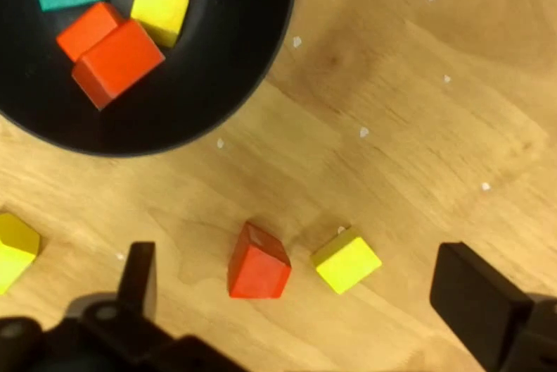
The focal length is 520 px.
Q1. Would the gripper, opening to 60 mm, be wide enough for the orange block at pixel 125,56? (Y/N)
A1. Y.

Q2. Horizontal centring check: should the orange block at pixel 125,56 move left or right, with the camera held still?
A2. Right.

Q3. What horizontal direction, left or right, takes the red block at pixel 259,267 to the orange block at pixel 125,56 in this picture?
A3. Left.

